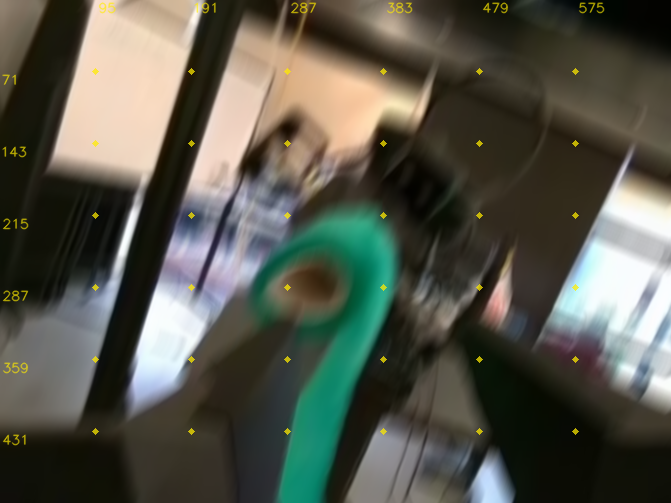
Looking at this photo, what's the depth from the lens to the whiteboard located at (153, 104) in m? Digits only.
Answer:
2.73
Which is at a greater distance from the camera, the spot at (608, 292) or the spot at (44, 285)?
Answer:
spot at (608, 292)
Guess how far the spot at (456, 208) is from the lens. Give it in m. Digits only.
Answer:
0.31
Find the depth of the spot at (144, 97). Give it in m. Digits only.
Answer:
2.66
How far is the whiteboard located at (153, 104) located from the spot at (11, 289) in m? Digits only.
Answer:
1.32
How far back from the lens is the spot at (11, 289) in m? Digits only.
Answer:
2.49
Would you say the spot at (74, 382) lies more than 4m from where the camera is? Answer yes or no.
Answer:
no
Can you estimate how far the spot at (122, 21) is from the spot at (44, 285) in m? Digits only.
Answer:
1.54
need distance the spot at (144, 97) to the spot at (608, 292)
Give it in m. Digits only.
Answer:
3.56
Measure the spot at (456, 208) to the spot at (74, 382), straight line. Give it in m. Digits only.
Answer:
2.34
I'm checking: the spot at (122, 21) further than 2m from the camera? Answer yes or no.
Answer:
yes
